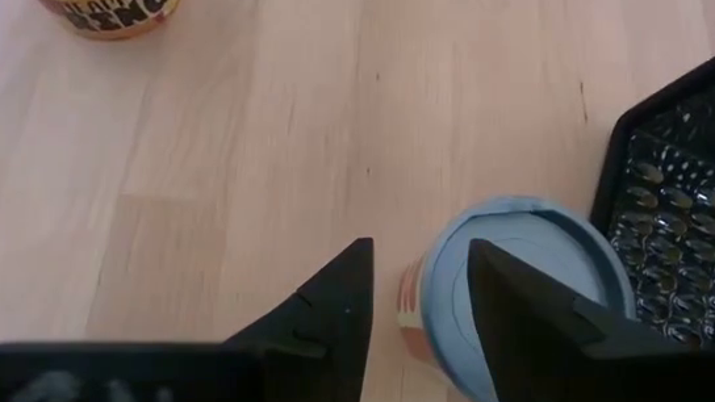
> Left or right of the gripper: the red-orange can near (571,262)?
The red-orange can near (571,262)? right.
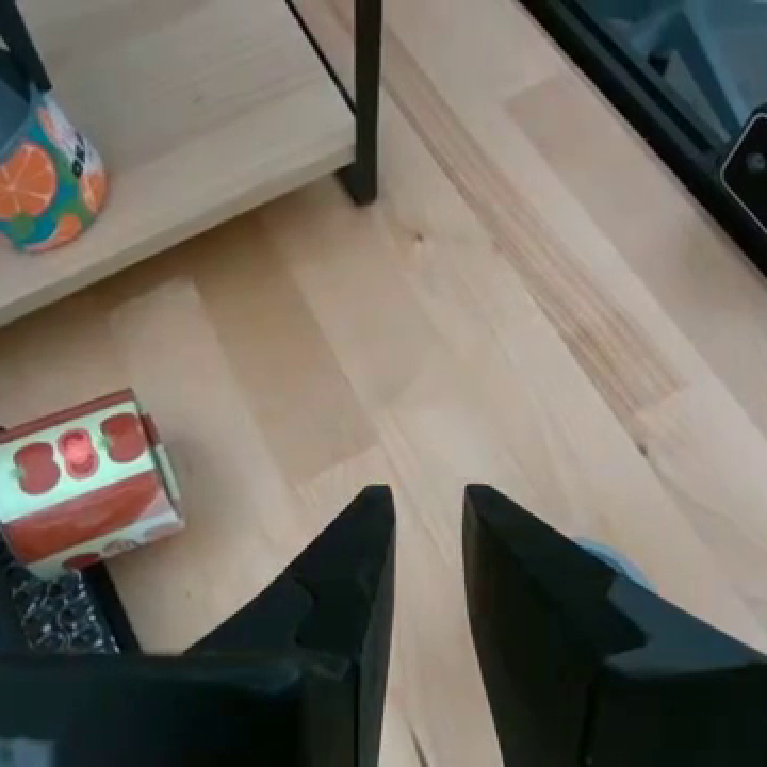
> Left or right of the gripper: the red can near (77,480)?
The red can near (77,480)? left.
